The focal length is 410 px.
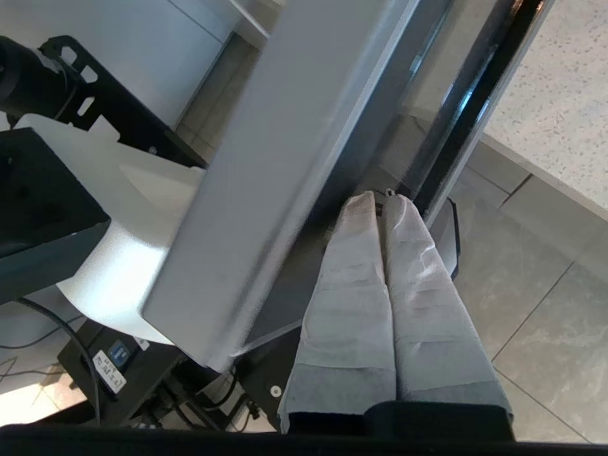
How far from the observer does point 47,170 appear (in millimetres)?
250

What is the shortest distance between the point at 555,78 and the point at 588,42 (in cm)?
3.6

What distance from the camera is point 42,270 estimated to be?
0.746 feet

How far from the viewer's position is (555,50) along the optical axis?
31.7 centimetres

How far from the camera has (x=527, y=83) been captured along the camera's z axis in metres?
0.325

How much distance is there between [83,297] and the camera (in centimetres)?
26.1

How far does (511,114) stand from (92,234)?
324 mm

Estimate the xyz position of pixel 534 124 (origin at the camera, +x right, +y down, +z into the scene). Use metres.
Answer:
(0.193, -0.087, 0.323)

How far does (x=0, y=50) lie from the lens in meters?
0.420

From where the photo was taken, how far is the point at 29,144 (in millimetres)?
256

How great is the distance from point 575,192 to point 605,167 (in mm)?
34

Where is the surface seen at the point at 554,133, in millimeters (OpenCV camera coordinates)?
(206, -78, 317)

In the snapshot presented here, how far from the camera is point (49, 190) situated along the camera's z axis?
0.243 m

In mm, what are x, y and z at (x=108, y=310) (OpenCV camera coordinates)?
(-122, 52, 266)

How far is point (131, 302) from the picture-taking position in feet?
0.885

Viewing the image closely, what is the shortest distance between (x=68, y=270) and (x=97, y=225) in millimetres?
33
